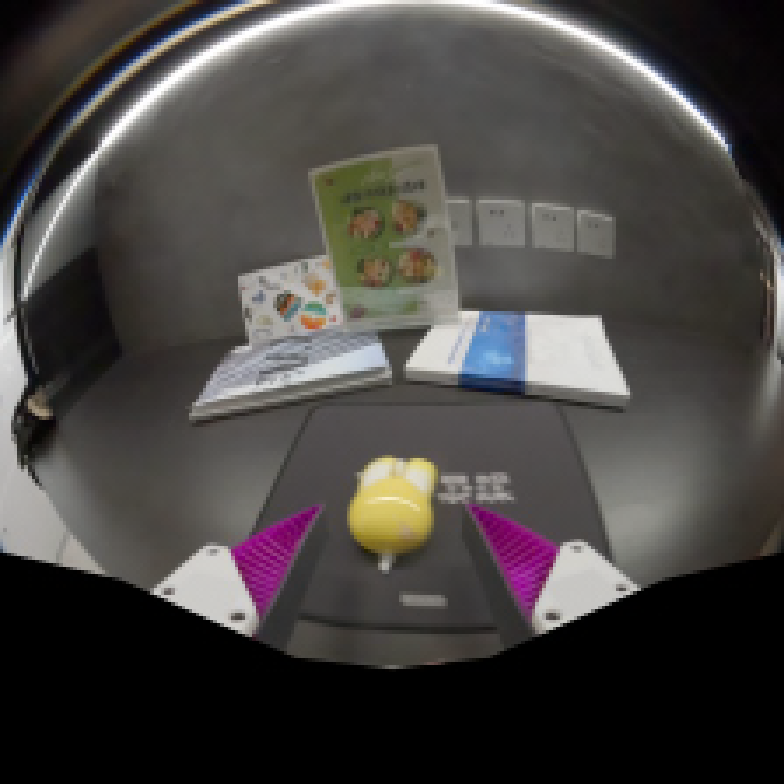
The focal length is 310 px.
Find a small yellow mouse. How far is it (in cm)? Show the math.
Pixel: (390, 512)
Edges: (351, 510), (432, 517)
Apparent size = √((432 - 351)² + (517 - 510)²) = 81 px
Real size ≈ 5.5 cm
Distance from the camera = focal length · real size / apparent size = 310 · 5.5 / 81 = 21.0 cm
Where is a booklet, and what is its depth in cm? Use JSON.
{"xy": [386, 218], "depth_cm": 43.4}
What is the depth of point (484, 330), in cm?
46.4
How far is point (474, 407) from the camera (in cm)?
33.9
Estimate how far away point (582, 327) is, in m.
0.437
